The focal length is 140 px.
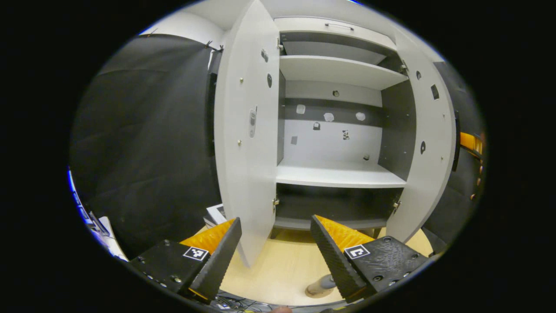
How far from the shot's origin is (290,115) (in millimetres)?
598

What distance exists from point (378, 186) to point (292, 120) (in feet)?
1.52

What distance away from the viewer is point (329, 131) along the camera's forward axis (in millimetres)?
589

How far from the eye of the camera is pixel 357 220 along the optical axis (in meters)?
0.41

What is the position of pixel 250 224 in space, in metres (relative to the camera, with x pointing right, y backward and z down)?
(-0.049, -0.226, 0.134)

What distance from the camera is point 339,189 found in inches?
24.10

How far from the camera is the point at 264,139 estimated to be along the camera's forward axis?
0.27 m

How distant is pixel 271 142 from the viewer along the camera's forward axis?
1.045 ft

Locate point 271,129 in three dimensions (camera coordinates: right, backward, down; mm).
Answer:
(-14, -313, -78)

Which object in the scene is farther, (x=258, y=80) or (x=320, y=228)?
(x=258, y=80)

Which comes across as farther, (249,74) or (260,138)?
(260,138)

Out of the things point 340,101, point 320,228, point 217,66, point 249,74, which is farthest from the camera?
point 217,66

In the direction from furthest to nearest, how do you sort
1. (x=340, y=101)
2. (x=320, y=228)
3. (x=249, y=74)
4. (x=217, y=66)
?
(x=217, y=66) → (x=340, y=101) → (x=249, y=74) → (x=320, y=228)

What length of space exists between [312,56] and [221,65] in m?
0.35

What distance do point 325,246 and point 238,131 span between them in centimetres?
16.9

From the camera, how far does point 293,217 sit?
0.47 meters

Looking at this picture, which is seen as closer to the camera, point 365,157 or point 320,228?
point 320,228

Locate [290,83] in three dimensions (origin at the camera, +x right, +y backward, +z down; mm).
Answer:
(58, -548, -397)

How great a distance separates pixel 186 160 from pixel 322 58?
0.95 metres

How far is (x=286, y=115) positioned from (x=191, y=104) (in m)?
0.64

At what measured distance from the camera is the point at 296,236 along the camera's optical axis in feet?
1.63

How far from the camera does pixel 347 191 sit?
0.60 m

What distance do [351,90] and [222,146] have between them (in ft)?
2.12
